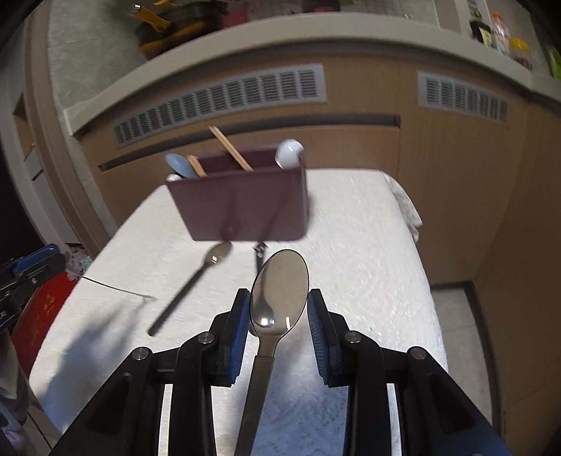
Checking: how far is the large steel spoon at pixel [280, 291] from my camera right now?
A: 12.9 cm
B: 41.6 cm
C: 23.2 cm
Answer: A
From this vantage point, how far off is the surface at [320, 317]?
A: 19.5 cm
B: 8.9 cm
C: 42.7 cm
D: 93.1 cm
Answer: B
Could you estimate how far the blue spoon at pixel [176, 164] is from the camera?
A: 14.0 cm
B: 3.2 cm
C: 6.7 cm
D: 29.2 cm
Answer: D
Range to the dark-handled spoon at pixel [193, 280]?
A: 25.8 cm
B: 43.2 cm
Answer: A
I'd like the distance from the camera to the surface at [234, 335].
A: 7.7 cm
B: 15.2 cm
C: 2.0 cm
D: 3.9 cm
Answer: A
